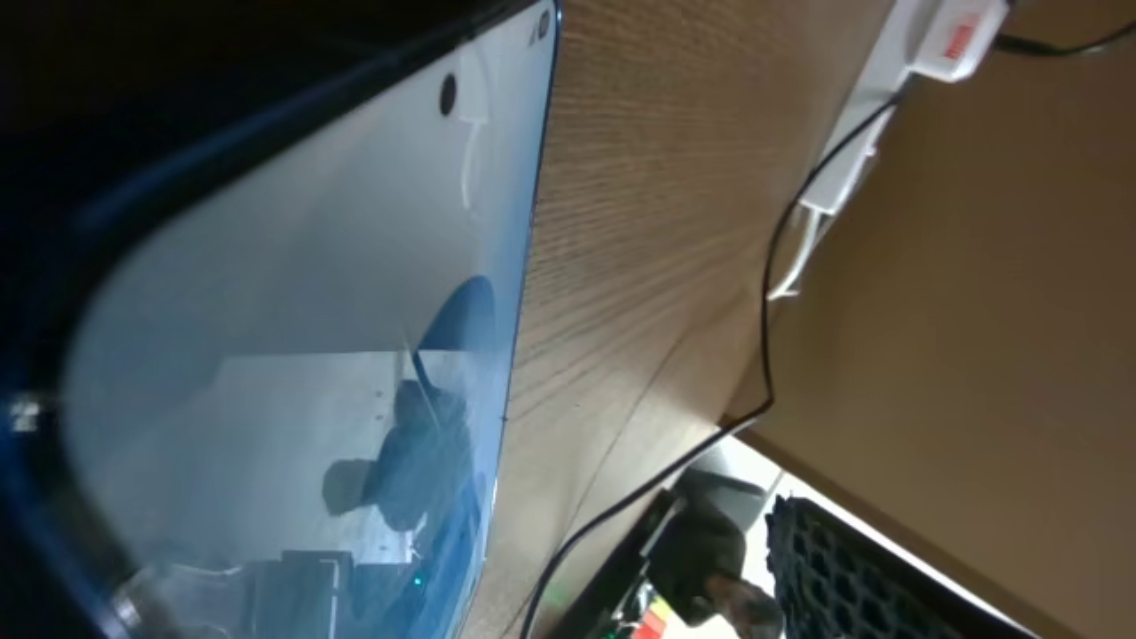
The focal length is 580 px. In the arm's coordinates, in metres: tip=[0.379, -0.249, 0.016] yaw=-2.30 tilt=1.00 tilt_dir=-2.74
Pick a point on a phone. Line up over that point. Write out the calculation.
Phone: at (267, 205)
Spot straight below the gripper: (424, 426)
Offset right in the image ≈ -0.010 m
Offset up in the image ≈ 0.056 m
Image right, in the arm's axes = (cos(yaw), sin(yaw)) = (cos(-2.30), sin(-2.30)) = (-0.666, -0.746)
Image up, in the arm's axes = (-sin(yaw), cos(yaw)) = (0.746, -0.666)
Move = offset right × image right + offset up × image up = -0.010 × (-0.666, -0.746) + 0.056 × (0.746, -0.666) = (0.048, -0.030) m
Goal = tip + move = (0.379, -0.249) + (0.048, -0.030) = (0.427, -0.279) m
Distance to move = √(0.048² + (-0.030)²) = 0.057 m
Lined up before the move (within 0.02 m)? 0.057 ≥ 0.02, so no
